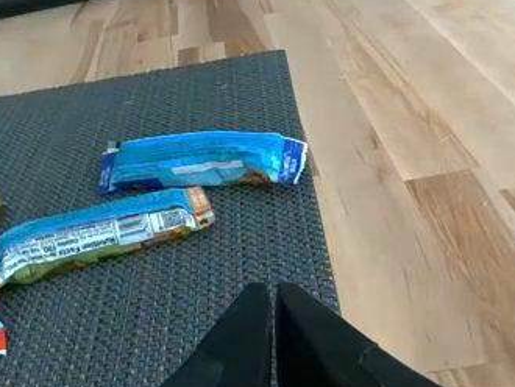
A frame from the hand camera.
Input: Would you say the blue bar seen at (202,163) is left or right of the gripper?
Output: left
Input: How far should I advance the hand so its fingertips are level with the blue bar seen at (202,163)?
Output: 19.4 cm
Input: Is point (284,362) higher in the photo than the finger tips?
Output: no
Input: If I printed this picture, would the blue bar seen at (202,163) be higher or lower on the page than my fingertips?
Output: higher
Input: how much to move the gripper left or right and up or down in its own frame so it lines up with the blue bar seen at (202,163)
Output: left 1.9 cm, down 2.0 cm
